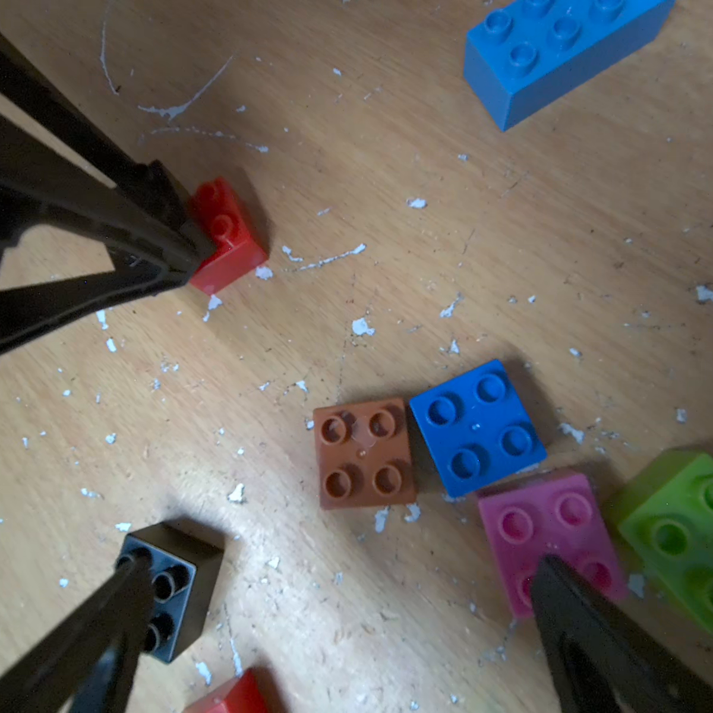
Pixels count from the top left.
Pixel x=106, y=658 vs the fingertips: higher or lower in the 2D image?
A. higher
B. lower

B

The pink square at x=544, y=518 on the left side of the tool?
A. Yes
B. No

B

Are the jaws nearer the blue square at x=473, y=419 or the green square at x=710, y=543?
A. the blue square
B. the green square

A

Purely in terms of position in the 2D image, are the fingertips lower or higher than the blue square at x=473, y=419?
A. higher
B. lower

B

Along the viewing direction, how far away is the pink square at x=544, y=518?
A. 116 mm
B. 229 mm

A

